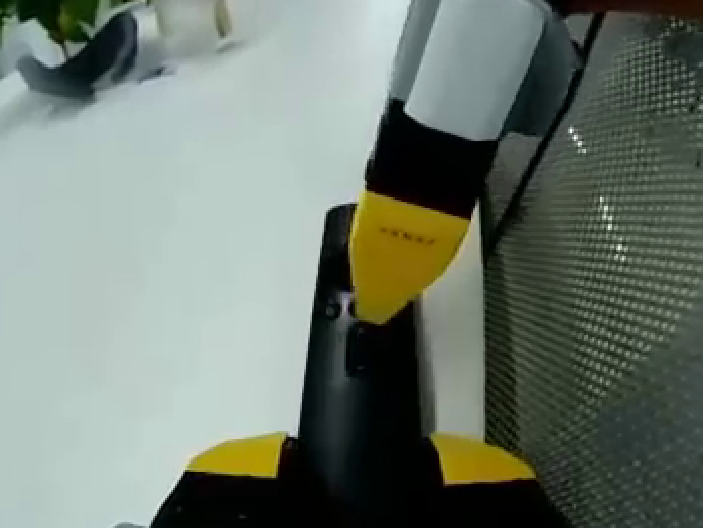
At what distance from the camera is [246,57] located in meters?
0.45

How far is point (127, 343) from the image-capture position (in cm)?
16.9

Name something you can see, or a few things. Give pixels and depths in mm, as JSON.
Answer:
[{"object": "white table", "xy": [41, 311], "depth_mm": 184}, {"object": "black remote control", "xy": [353, 381], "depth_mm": 121}]

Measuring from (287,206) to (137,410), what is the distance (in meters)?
0.13

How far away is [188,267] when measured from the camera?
0.20m

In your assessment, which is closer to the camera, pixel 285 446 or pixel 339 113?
pixel 285 446

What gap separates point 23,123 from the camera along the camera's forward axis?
1.335 feet

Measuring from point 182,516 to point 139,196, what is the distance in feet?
0.76

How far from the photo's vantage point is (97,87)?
17.77 inches

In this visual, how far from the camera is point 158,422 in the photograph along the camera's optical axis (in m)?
0.14

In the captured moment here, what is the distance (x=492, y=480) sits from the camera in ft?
0.27

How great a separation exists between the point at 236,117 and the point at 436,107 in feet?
0.93

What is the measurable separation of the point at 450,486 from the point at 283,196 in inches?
7.43

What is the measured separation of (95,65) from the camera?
1.462ft

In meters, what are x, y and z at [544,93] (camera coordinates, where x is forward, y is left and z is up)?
(0.087, -0.045, 0.039)

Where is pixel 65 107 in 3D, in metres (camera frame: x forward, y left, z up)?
(0.419, 0.361, 0.184)

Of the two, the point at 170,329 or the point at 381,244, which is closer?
the point at 381,244

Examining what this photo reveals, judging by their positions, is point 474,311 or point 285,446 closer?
point 285,446
